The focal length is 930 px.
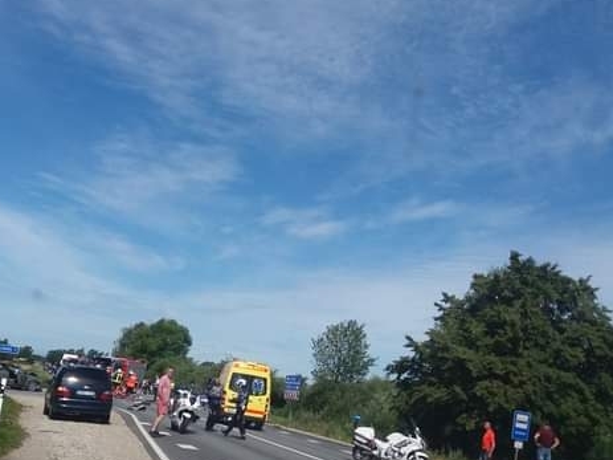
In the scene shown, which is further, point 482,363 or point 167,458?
point 482,363

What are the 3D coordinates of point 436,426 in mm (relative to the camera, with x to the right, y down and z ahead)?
(5801, 8769, 41534)

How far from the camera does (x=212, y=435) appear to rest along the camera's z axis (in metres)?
32.4

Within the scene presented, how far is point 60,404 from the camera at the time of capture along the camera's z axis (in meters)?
28.7

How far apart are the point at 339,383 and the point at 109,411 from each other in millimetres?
35880

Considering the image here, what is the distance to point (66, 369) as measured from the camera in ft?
95.0

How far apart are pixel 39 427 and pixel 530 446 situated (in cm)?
2189

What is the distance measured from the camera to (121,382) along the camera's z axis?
227ft

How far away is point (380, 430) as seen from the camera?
48.6 meters

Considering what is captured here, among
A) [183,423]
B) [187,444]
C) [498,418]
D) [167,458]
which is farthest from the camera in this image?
[498,418]

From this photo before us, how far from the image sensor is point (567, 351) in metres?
38.7

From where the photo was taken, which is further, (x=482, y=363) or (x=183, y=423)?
(x=482, y=363)

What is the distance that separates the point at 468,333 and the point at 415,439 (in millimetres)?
14478

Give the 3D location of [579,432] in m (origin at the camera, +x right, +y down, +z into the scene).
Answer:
(11.01, 8.19, 37.63)

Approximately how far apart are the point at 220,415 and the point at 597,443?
14.7 metres

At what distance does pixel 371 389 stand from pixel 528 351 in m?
25.1

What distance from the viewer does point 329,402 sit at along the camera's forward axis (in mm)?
62542

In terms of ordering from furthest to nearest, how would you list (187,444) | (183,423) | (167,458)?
1. (183,423)
2. (187,444)
3. (167,458)

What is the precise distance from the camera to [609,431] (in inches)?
1437

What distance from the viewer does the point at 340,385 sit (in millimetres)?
63504

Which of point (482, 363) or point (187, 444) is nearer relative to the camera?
point (187, 444)

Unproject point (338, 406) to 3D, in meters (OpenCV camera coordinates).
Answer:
(2.07, 11.46, 60.31)

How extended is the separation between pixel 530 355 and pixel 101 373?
59.5ft
